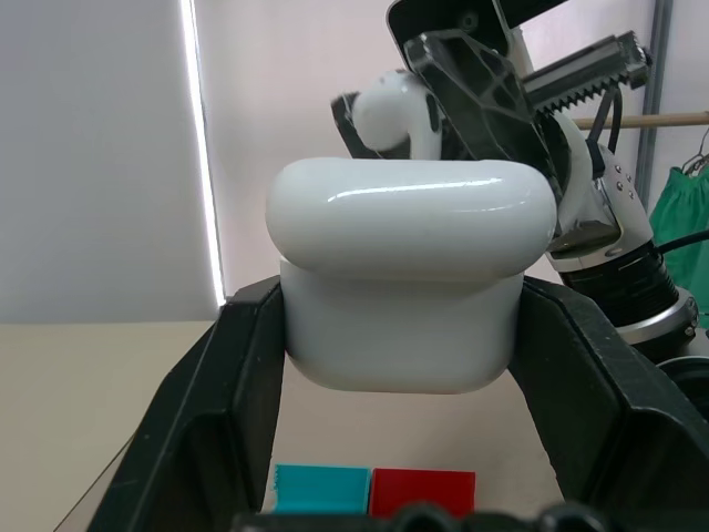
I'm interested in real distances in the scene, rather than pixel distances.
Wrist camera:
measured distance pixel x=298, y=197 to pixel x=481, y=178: 3.1 cm
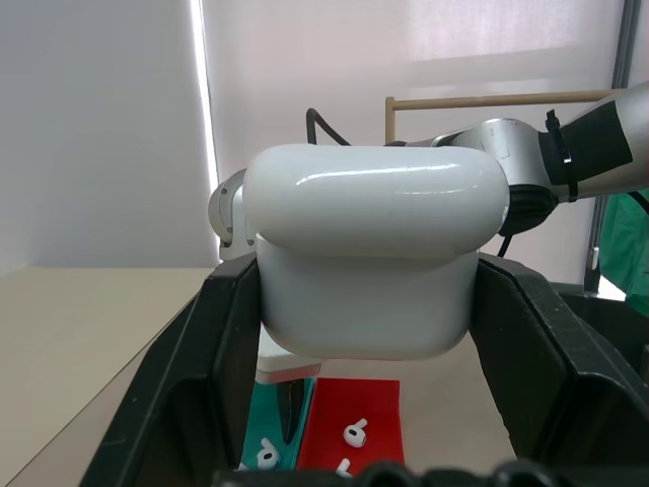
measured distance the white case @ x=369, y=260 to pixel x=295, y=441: 23.3 cm
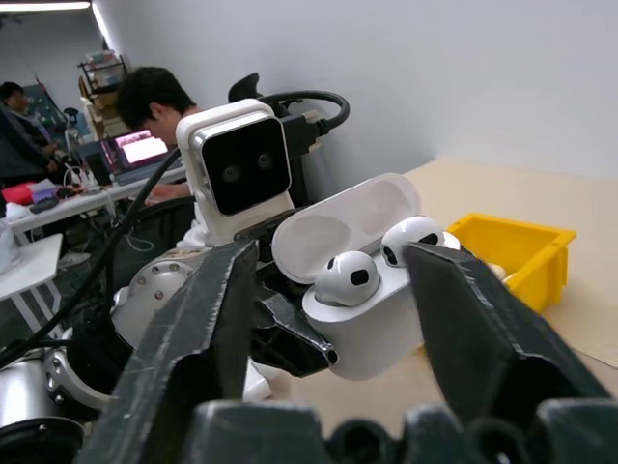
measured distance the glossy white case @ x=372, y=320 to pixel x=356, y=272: 1.5 cm
